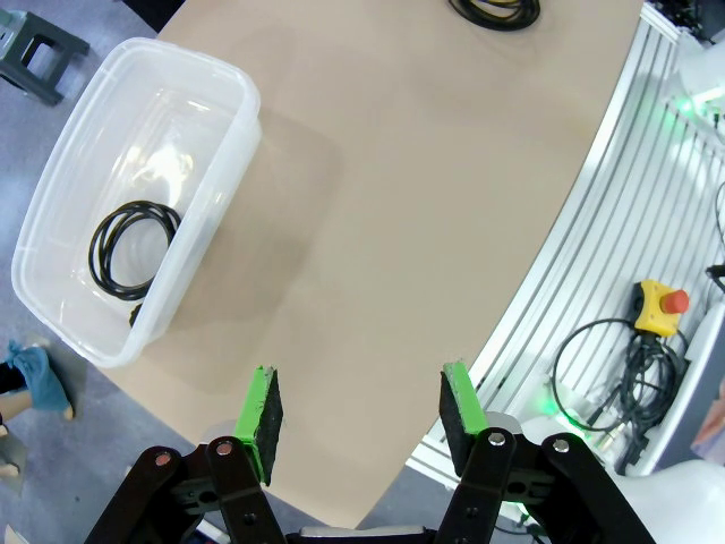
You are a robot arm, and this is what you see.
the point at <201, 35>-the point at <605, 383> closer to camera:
the point at <201, 35>
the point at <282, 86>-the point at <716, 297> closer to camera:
the point at <282, 86>
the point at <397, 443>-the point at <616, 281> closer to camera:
the point at <397, 443>
